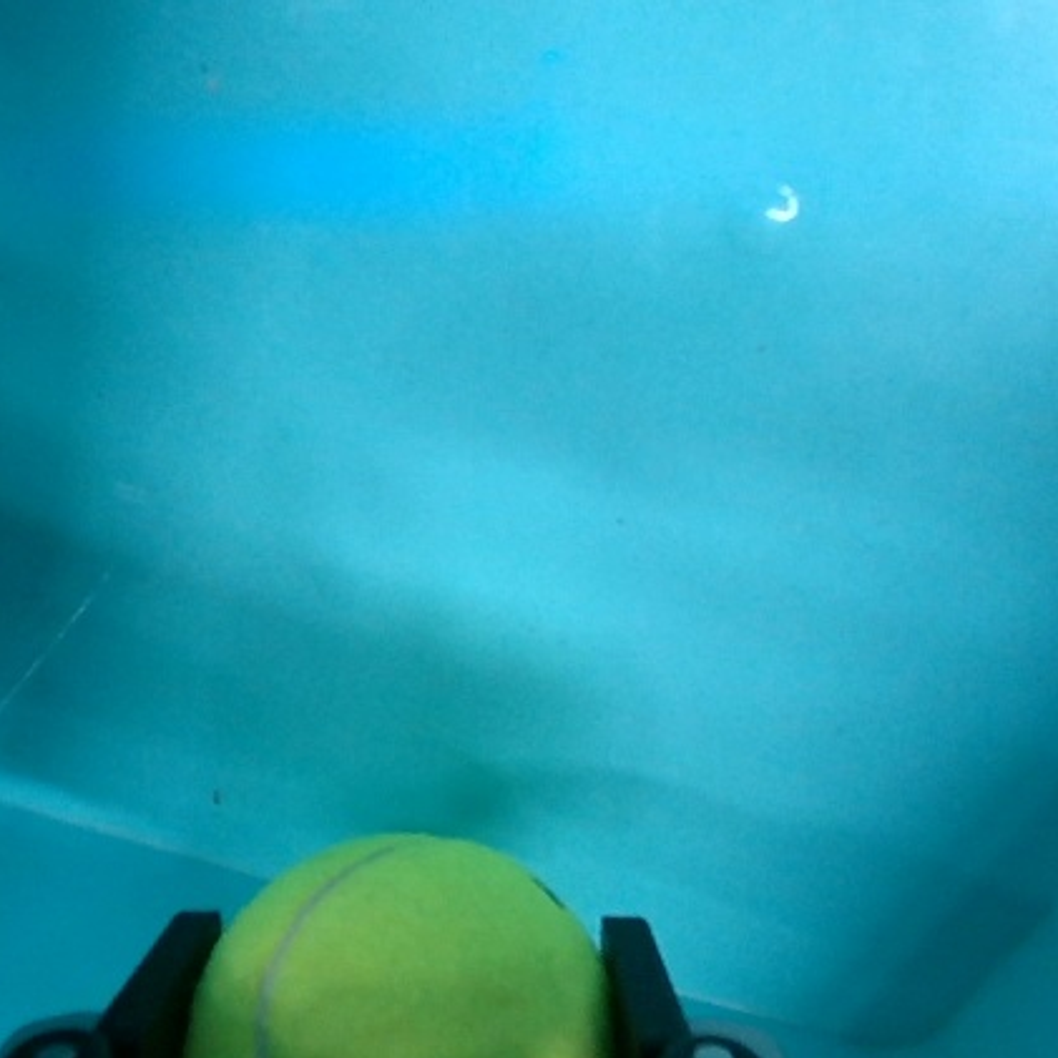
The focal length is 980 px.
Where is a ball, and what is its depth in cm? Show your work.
Pixel: (403, 1019)
Edges: (192, 1020), (609, 1020)
Apparent span = 609 - 192 = 417 px
Real span ≈ 5.5 cm
Depth = focal length · real span / apparent span = 980 · 5.5 / 417 = 12.9 cm
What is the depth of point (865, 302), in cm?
13.6
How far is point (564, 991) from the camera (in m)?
0.13
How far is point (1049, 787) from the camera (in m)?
0.18
